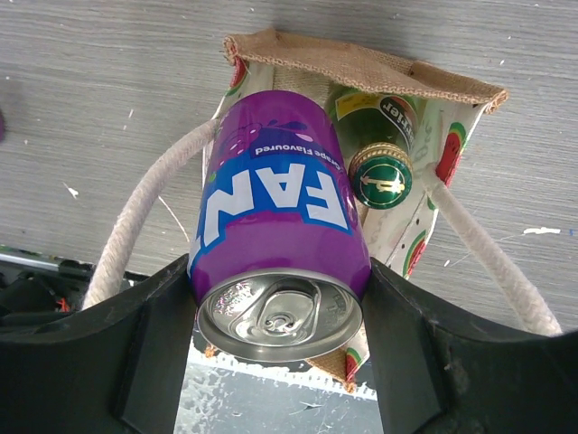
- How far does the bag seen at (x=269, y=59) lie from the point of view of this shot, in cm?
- 17.0 centimetres.
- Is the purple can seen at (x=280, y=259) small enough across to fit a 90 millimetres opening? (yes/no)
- Yes.
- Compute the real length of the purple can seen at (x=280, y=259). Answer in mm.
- 120 millimetres.
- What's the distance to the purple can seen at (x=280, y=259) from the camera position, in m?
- 0.104 metres.
